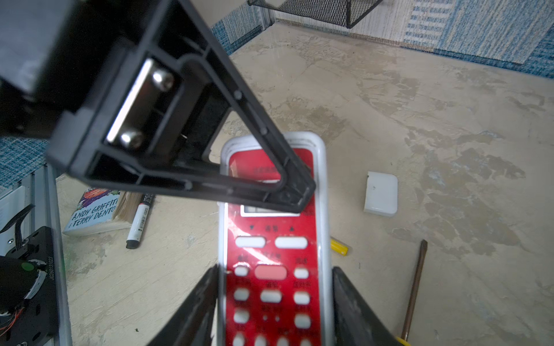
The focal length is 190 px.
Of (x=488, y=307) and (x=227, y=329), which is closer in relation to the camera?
(x=227, y=329)

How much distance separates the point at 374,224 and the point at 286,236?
0.200 m

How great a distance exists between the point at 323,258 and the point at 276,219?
0.024 meters

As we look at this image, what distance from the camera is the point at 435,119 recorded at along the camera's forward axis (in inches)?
11.74

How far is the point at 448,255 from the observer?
0.207 metres

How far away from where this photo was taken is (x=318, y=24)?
0.535m

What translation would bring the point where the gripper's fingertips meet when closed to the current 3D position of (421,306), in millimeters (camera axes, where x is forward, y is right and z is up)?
(96, 145, -74)

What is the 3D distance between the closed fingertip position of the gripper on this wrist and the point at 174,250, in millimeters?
241

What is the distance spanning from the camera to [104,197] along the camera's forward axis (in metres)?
0.334

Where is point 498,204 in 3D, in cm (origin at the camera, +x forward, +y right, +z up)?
(22.1, 25.5, -3.6)

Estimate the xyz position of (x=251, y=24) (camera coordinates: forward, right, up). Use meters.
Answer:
(0.655, -0.076, 0.461)

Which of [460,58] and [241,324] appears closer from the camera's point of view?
[241,324]

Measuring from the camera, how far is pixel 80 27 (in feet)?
0.180

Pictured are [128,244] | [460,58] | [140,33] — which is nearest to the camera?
[140,33]

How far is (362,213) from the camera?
0.249 metres

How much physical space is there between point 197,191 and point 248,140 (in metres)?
0.034

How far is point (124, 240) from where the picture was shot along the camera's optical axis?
31.0cm

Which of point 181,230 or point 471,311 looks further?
point 181,230

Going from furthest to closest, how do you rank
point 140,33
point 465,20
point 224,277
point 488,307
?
point 465,20
point 488,307
point 224,277
point 140,33

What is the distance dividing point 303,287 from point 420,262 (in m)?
0.198

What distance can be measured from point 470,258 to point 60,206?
65.7cm

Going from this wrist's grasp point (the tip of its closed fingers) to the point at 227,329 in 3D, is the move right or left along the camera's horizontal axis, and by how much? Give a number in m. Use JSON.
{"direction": "left", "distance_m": 0.018}

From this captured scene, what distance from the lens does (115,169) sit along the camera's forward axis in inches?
2.50

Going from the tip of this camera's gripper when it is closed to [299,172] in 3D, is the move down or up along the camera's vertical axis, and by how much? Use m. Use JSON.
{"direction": "up", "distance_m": 0.050}

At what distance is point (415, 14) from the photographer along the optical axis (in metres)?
0.392

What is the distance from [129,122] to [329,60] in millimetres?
475

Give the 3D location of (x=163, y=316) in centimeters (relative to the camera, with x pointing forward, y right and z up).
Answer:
(23.8, -13.5, -16.7)
